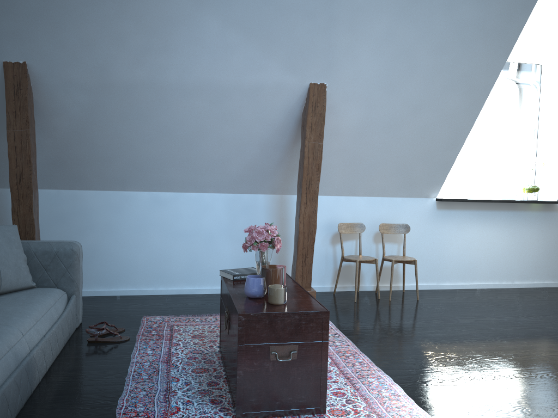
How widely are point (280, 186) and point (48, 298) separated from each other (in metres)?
2.28

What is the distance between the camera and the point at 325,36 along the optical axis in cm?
358

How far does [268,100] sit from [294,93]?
0.21 metres

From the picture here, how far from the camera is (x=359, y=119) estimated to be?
4.15 meters

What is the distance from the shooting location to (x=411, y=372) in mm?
2796

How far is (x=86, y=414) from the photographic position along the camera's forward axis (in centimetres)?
219

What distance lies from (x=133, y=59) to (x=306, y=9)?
4.25 feet

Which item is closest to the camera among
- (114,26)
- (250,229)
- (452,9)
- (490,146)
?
(250,229)

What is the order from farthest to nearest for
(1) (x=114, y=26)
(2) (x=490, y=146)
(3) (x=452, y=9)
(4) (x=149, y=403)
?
1. (2) (x=490, y=146)
2. (3) (x=452, y=9)
3. (1) (x=114, y=26)
4. (4) (x=149, y=403)

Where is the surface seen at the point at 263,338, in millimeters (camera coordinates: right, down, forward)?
(-70, 583, 2178)

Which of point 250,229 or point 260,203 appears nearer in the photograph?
point 250,229

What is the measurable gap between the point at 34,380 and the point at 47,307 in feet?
1.92

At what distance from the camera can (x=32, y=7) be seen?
316 cm

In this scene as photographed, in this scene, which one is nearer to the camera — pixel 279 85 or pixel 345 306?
pixel 279 85

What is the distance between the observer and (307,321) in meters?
2.22

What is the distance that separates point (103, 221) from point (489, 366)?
129 inches

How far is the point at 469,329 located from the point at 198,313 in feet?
6.90

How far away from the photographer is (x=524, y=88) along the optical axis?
1031cm

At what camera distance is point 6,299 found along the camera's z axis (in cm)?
284

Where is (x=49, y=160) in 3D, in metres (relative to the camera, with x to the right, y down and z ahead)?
(-1.90, -0.41, 4.01)

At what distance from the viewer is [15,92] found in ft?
11.3

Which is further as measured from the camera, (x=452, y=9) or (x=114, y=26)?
(x=452, y=9)

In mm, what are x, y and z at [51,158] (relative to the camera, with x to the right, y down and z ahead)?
(-1883, -422, 4000)
